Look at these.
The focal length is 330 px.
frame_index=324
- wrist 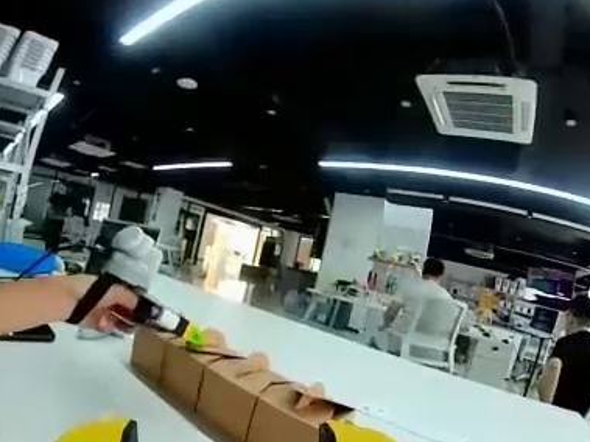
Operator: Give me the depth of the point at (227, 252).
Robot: 5.06 m.
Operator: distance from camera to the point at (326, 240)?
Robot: 5.51 m.
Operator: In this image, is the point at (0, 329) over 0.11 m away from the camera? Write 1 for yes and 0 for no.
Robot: 1
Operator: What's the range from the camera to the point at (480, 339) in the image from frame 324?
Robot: 2.65 m.
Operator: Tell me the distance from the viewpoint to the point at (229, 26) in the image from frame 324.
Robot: 2.30 m.
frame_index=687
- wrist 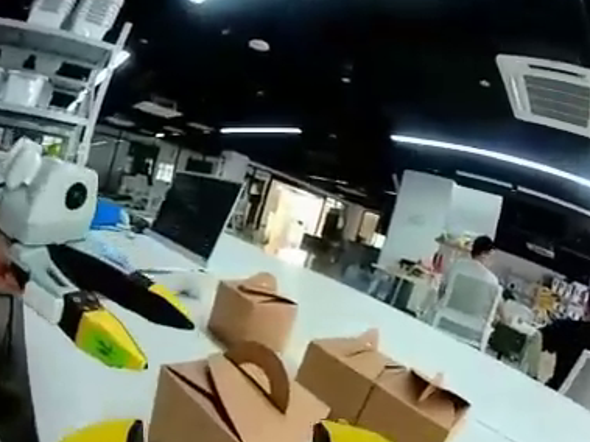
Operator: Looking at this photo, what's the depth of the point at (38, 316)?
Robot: 0.32 m.
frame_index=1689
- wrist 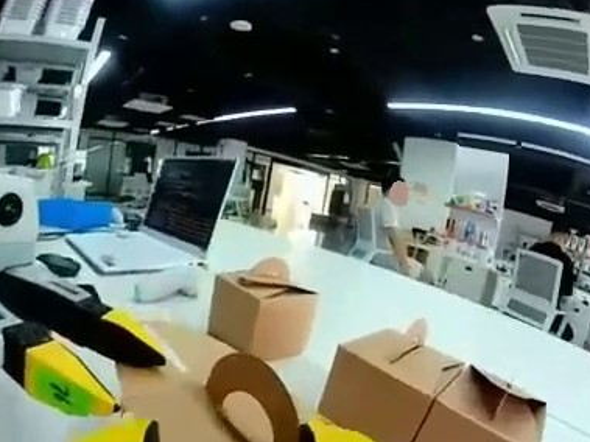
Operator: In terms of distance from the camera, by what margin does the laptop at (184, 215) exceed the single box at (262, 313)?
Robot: 0.45 m.
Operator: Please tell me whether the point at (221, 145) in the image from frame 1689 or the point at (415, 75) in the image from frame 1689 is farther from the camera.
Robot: The point at (221, 145) in the image from frame 1689.
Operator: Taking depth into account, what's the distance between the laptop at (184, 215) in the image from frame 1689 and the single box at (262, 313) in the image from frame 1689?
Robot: 0.52 m.
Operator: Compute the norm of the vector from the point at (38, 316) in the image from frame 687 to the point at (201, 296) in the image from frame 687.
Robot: 0.34 m.
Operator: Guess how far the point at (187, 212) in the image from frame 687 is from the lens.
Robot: 0.92 m.
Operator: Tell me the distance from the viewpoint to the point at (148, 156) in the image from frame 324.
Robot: 5.14 m.
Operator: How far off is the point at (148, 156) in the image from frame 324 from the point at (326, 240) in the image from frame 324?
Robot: 3.34 m.
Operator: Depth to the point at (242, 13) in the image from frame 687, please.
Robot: 2.63 m.
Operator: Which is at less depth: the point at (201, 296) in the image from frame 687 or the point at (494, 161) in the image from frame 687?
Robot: The point at (201, 296) in the image from frame 687.
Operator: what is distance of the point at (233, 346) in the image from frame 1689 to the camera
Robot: 0.36 m.
